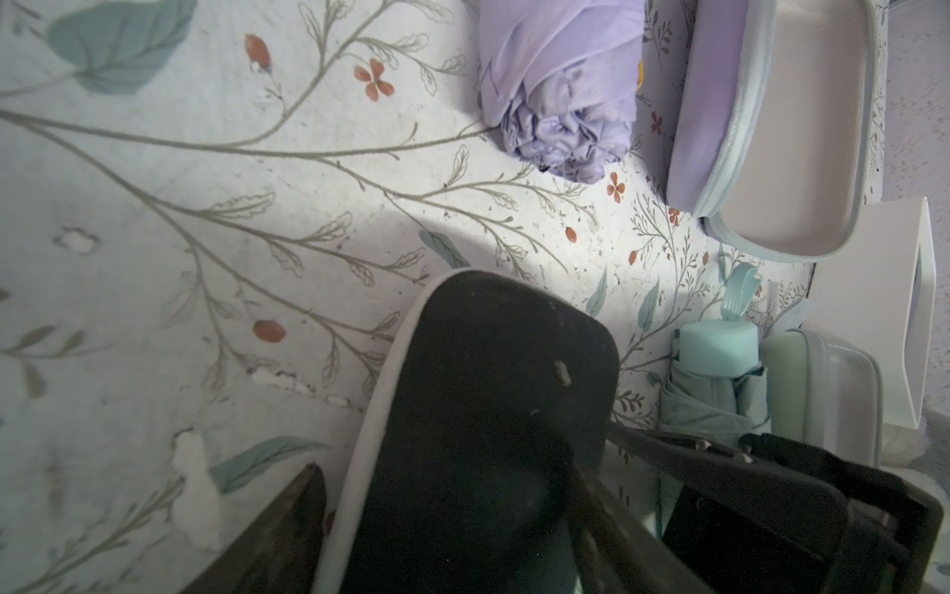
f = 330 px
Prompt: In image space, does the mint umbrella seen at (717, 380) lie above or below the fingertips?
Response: above

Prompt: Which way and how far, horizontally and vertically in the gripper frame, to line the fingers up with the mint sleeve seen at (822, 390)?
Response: 0.239 m right; 0.060 m down

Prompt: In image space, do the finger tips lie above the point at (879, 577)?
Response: yes

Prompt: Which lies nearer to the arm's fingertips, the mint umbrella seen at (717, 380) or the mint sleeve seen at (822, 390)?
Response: the mint umbrella

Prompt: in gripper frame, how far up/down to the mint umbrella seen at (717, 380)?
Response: 0.032 m down

